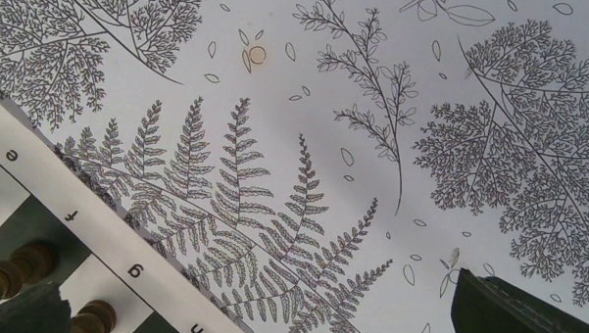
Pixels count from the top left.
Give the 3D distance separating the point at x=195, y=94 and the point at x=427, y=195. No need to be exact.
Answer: 0.11 m
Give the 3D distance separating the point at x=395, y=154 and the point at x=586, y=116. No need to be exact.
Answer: 0.09 m
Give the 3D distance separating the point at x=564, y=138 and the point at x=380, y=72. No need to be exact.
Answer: 0.09 m
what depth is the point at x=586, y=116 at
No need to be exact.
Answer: 0.19 m
